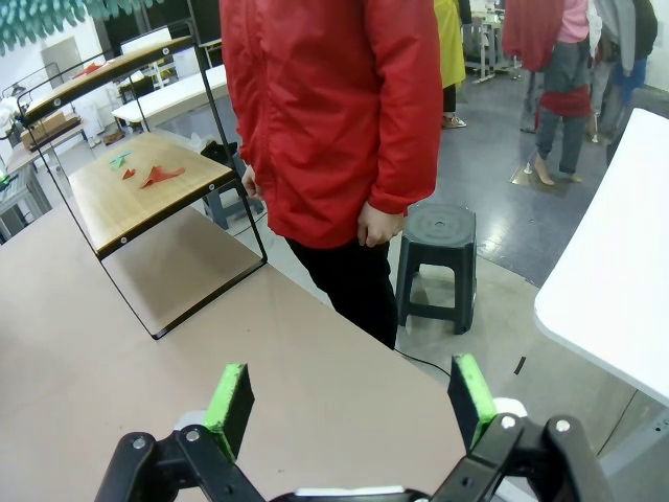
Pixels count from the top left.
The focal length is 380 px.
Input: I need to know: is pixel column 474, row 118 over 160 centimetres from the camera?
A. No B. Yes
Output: B. Yes
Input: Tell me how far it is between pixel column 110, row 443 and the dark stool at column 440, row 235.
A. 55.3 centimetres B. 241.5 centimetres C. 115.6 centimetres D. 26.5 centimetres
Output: C. 115.6 centimetres
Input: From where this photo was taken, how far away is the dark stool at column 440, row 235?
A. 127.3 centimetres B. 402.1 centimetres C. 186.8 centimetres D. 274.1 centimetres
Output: A. 127.3 centimetres
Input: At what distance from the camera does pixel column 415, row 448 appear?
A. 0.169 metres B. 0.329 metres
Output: B. 0.329 metres
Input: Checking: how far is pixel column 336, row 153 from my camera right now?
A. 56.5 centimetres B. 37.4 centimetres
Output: A. 56.5 centimetres
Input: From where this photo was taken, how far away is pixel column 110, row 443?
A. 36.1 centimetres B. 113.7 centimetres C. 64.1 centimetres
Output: A. 36.1 centimetres
